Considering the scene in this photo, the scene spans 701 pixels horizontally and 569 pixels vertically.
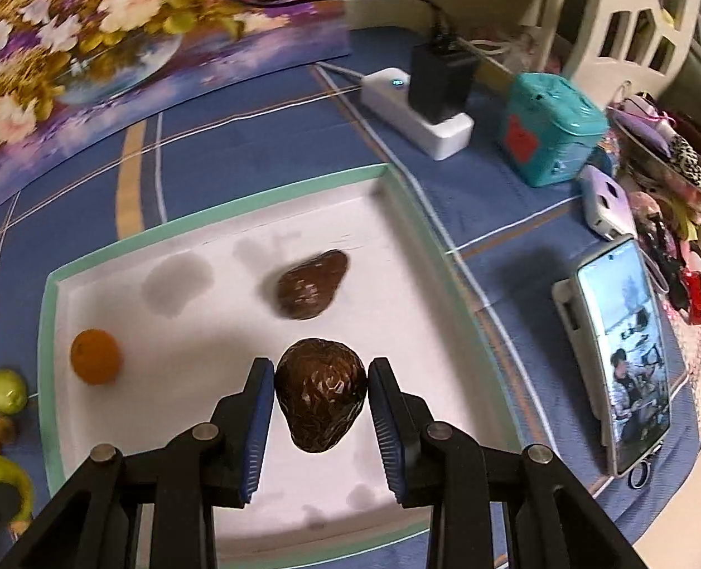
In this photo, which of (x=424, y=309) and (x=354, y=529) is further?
(x=424, y=309)

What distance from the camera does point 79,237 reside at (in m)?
0.238

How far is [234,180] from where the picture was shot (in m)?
0.261

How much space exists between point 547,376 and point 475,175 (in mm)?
172

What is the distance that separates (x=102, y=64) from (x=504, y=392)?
0.465 m

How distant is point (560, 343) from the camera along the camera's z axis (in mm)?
209

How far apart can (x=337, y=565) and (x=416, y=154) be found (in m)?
0.313

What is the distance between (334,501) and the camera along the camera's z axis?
16.6cm

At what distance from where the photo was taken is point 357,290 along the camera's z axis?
0.223 meters

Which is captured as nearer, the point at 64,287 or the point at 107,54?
the point at 64,287

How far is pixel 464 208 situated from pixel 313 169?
0.411ft

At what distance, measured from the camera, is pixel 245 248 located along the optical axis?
23.5cm

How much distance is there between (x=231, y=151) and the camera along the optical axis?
27.8 cm

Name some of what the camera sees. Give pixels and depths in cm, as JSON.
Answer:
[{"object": "white tray", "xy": [50, 298], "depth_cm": 19.0}, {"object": "dark brown scaly fruit", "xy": [320, 393], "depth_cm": 10.4}]

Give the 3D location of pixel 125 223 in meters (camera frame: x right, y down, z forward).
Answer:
(-0.188, -0.051, 0.240)

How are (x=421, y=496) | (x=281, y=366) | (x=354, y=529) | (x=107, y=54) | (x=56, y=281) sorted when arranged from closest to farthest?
(x=421, y=496) < (x=281, y=366) < (x=354, y=529) < (x=56, y=281) < (x=107, y=54)

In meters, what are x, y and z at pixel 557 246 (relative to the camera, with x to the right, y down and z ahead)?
(0.171, -0.030, 0.243)

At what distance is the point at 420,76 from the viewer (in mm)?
233
